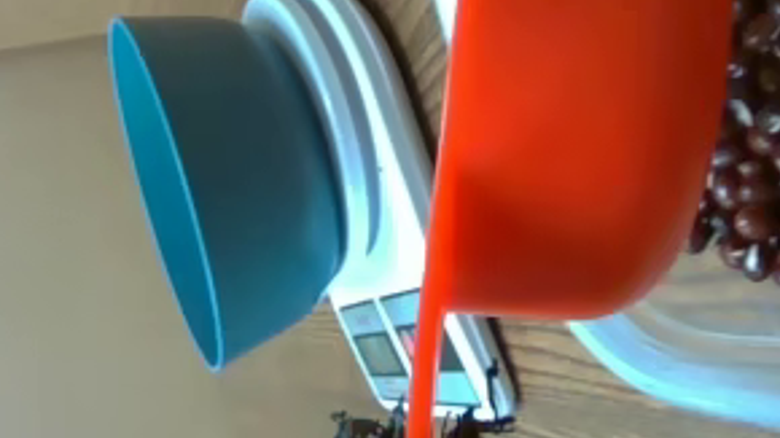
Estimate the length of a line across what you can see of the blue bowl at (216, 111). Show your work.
Real size: about 13.8 cm
Opposite edges: (183, 17), (286, 325)
Apparent size = sqrt((286 - 183)^2 + (325 - 17)^2) = 325 px
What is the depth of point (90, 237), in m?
1.114
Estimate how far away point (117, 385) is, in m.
1.116
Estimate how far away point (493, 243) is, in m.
0.095
